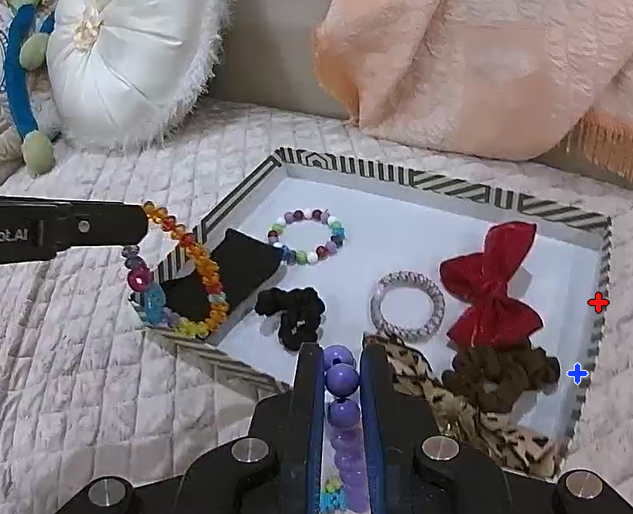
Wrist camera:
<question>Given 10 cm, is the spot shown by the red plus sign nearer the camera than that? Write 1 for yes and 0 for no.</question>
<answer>0</answer>
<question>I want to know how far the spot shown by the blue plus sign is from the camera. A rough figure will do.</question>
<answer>26 cm</answer>
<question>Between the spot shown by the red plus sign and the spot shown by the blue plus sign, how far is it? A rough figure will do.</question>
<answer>5 cm</answer>
